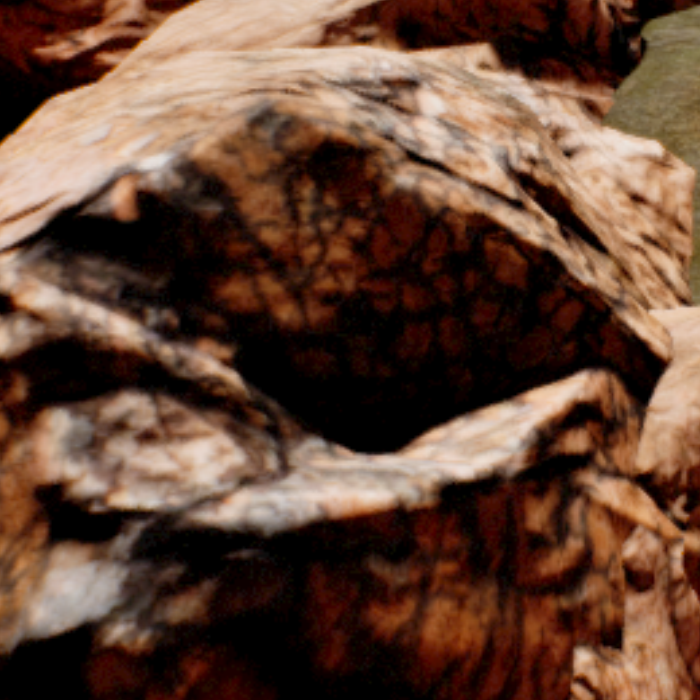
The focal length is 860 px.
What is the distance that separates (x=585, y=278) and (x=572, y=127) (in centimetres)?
792

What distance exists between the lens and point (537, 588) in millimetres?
7901

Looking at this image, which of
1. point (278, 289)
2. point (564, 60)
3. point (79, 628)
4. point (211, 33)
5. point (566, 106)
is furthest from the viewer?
point (211, 33)

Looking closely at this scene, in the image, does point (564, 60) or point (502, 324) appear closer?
point (502, 324)

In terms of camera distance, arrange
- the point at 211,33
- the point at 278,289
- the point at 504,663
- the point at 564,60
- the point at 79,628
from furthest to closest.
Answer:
the point at 211,33, the point at 564,60, the point at 278,289, the point at 504,663, the point at 79,628

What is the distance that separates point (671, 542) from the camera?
344 inches

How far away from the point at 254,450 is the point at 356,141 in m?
3.62

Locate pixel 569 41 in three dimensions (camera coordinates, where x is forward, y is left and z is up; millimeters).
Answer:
(19591, -5244, 7474)

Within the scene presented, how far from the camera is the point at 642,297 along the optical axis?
12.1 metres

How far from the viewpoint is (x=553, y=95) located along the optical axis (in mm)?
18090

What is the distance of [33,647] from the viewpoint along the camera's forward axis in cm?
705

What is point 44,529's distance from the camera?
7.39 m

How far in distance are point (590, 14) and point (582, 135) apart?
5035 millimetres

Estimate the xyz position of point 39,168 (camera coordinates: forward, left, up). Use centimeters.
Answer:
(1055, 340, 213)

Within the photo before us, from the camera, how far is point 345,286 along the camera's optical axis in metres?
9.18

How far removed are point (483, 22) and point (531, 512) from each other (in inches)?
583

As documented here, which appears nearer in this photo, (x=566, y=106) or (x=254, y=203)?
(x=254, y=203)

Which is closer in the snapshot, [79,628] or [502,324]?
[79,628]

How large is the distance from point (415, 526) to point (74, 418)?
2.86 meters

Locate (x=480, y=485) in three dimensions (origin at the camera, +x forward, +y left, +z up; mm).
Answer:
(7971, -1203, -1177)

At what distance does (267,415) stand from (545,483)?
104 inches

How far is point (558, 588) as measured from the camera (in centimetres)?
801

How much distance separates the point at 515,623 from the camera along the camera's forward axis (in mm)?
7707
